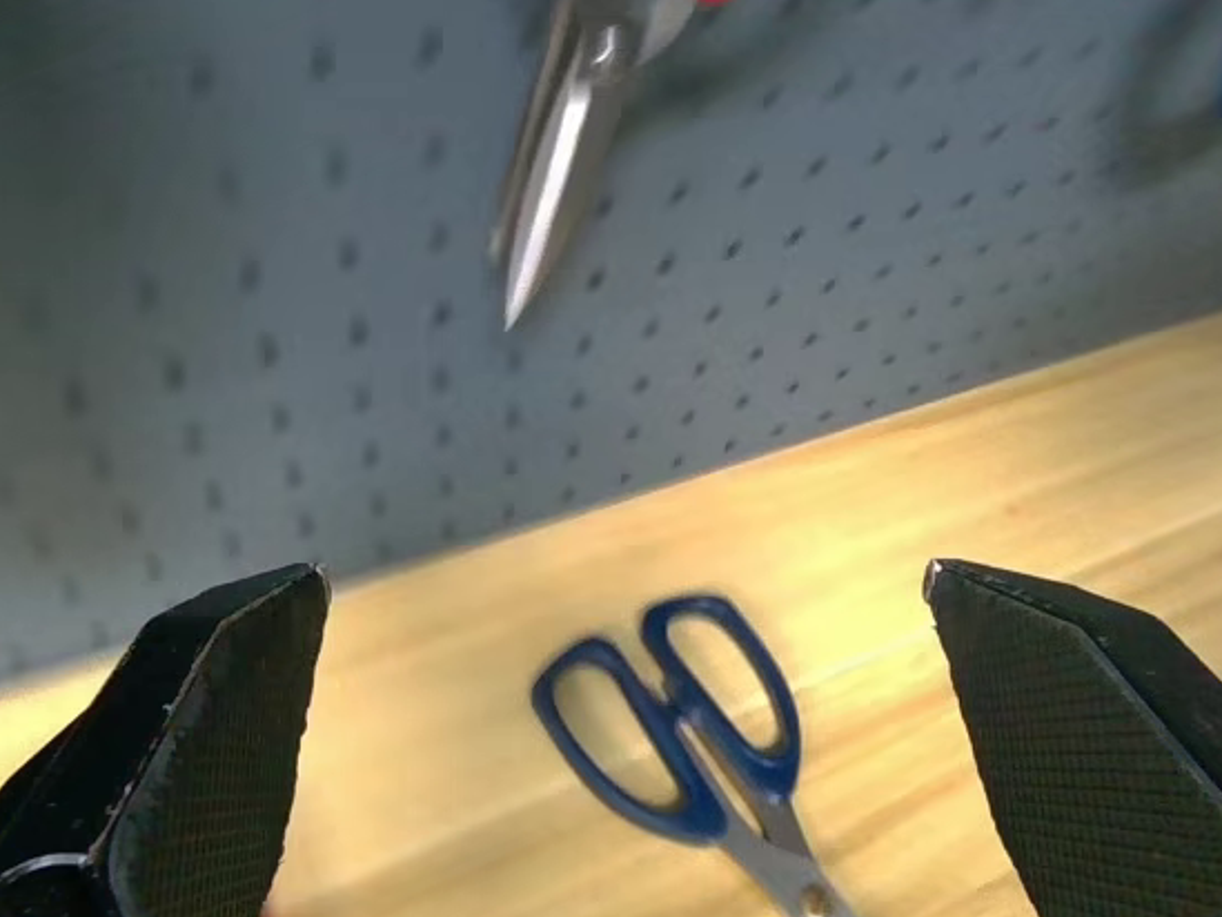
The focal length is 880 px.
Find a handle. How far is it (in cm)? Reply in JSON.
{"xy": [691, 822], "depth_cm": 26.4}
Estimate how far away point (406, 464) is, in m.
0.29
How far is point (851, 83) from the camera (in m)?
0.25
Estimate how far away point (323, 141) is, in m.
0.20
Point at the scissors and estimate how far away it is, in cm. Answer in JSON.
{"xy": [780, 860], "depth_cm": 25.8}
